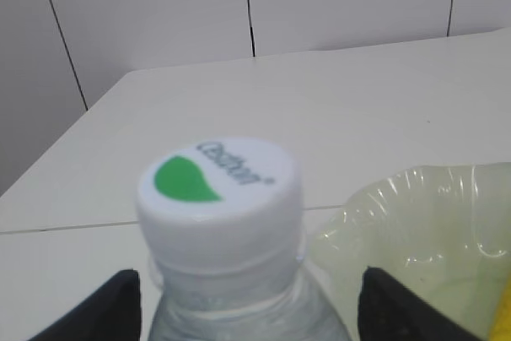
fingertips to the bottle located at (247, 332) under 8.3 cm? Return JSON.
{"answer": true}
